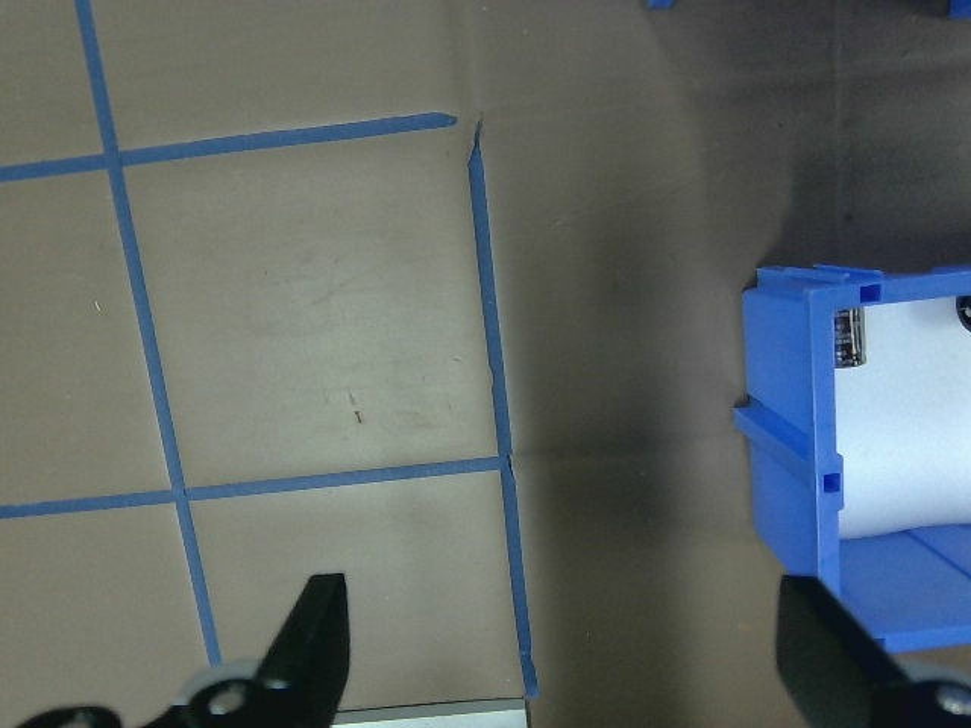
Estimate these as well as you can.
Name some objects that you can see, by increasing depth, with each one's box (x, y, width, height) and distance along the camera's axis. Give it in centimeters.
blue plastic bin: [736, 265, 235, 387], 44.5 cm
white paper sheet: [836, 297, 135, 241], 48.7 cm

